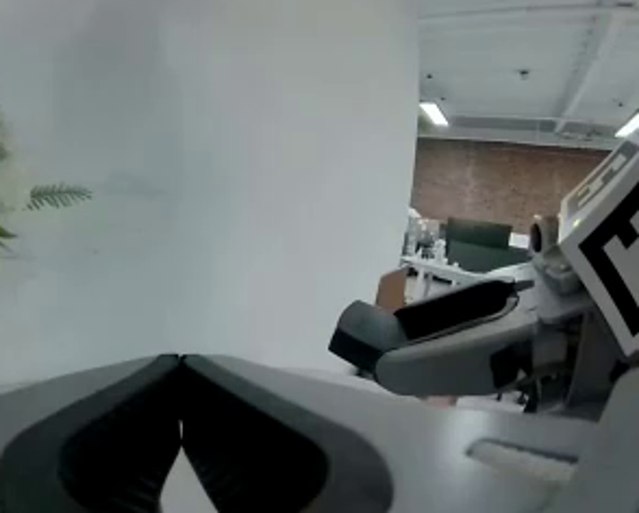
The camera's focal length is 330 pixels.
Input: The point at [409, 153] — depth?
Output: I'd say 152.4 cm.
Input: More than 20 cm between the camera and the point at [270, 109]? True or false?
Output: true
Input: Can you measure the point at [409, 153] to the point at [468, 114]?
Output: The distance is about 483.5 cm.
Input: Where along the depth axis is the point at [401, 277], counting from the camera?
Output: Roughly 171.5 cm.
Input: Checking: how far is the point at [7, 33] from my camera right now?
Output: Roughly 18.2 cm.
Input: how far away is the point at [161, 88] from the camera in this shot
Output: I'd estimate 37.9 cm.
